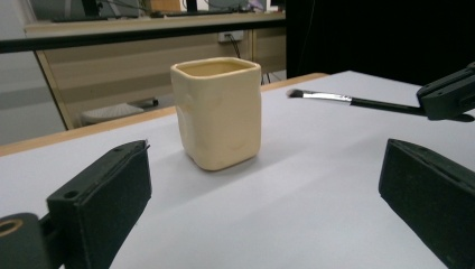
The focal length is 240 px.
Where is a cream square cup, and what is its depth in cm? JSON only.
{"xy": [215, 82], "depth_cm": 22.4}
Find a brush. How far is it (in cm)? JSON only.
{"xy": [294, 93], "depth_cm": 22.4}
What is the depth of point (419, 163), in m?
0.072
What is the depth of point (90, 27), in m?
1.146
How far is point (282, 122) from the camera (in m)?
0.386
